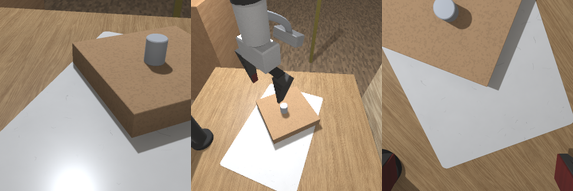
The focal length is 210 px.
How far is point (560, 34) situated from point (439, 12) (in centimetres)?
23.0

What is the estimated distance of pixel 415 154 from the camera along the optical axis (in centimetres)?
48.1

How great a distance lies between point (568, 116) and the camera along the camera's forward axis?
0.44 meters

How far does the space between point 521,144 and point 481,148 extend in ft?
0.29

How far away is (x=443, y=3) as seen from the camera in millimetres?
325

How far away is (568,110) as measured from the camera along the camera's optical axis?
43.9 cm

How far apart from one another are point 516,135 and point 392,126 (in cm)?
26.7

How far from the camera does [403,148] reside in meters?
0.48

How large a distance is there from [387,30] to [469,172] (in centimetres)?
33.6

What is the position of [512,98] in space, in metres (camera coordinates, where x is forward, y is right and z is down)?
(0.438, 0.071, 0.005)

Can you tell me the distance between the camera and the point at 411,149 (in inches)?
18.86

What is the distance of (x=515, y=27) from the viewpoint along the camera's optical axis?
1.329 ft

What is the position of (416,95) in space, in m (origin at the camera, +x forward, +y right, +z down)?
(0.447, -0.127, 0.000)

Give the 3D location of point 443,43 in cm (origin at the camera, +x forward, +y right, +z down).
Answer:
(38.0, -6.0, -9.2)

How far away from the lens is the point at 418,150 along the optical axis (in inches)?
18.84

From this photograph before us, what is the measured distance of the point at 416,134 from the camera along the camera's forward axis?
18.49 inches
